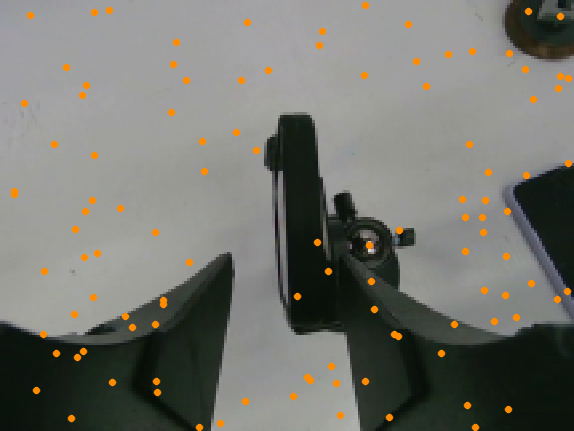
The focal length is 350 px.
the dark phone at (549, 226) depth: 0.334 m
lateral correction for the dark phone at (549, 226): Right
